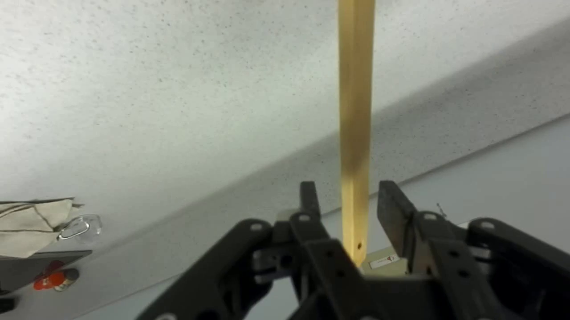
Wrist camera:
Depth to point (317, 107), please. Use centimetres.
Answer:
Approximately 39.3 cm
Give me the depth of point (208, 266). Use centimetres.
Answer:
Approximately 9.9 cm
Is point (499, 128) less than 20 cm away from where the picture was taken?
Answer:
No
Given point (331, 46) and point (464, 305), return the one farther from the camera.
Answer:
Point (331, 46)
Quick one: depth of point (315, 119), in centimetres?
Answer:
Approximately 42.0 cm
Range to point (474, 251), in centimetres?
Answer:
Approximately 11.5 cm
